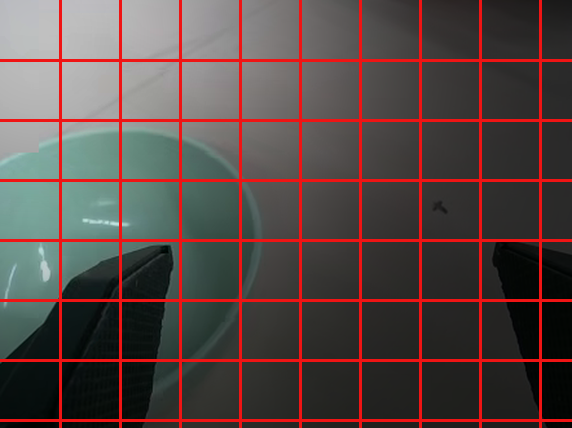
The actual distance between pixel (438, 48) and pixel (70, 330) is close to 345 millimeters.
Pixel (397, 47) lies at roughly 359 millimeters from the camera.
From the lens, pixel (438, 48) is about 356 millimeters away.
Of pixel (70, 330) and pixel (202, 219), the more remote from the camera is pixel (202, 219).
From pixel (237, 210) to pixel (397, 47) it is 211 millimeters.
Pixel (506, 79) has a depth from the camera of 328 millimeters.
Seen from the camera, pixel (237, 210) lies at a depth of 214 millimeters.
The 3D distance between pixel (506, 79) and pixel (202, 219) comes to 224 millimeters.
